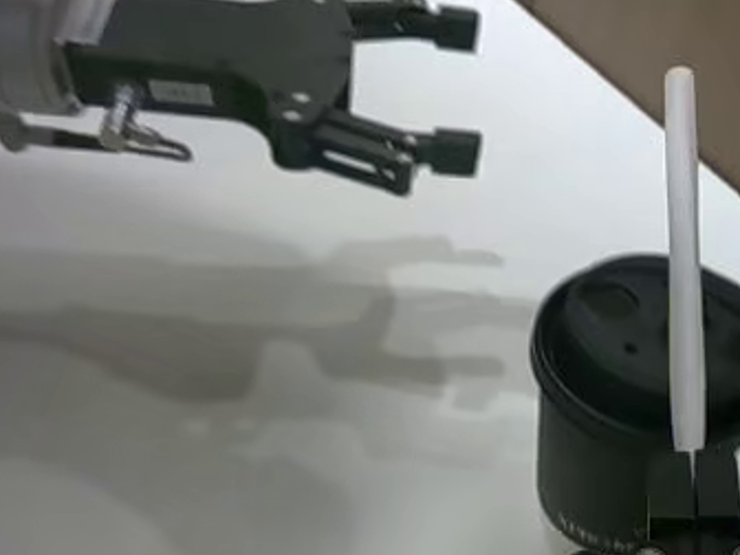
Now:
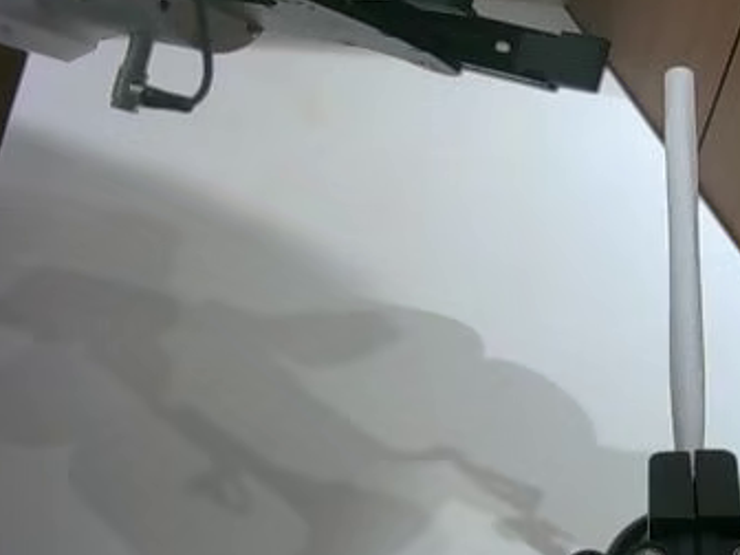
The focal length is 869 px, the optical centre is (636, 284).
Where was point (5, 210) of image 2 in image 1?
out of view
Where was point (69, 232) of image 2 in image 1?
out of view
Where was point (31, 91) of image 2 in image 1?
out of view
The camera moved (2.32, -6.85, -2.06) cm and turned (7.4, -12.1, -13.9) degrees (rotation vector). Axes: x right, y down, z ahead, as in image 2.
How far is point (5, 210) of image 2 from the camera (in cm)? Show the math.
Match in image 1: out of view, so can't triangulate
Depth by eye ≈ 49.9 cm
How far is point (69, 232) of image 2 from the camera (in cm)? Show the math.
Match in image 1: out of view, so can't triangulate
Depth by eye ≈ 49.8 cm
